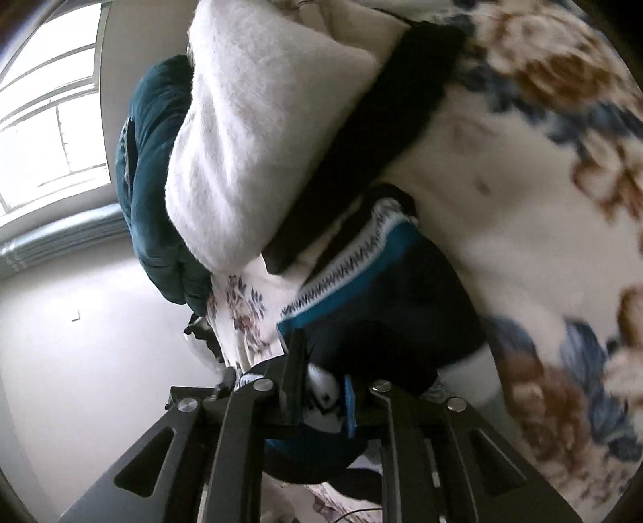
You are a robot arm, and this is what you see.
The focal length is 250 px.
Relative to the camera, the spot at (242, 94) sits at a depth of 10.2 cm.
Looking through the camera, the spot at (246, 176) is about 13.1 cm away.
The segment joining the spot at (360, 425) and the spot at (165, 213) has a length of 39.3 cm.
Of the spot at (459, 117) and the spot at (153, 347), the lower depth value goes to the spot at (459, 117).
